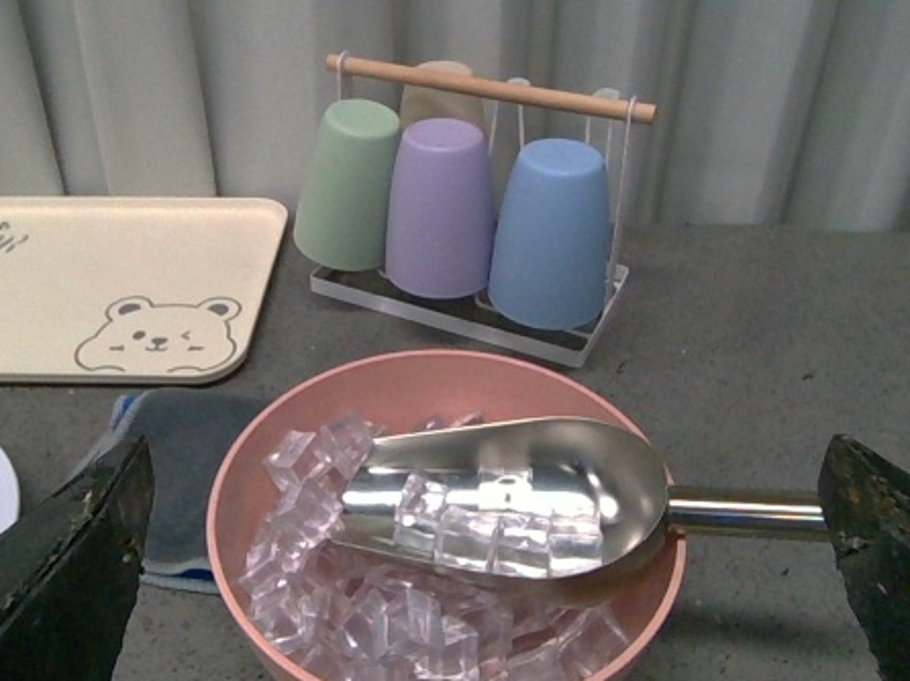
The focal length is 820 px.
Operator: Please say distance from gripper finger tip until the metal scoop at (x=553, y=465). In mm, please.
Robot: The gap is 274 mm.
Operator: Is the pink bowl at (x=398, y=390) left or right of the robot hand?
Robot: Easy: left.
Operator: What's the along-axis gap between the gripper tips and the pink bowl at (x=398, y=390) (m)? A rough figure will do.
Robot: 0.27 m more.
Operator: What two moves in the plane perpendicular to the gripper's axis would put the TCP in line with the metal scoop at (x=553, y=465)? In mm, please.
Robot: Shift 58 mm to the right and 185 mm down.
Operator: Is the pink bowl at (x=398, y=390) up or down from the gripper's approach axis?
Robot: In the gripper's own frame, pointing straight at the pink bowl at (x=398, y=390) requires the gripper to move down.
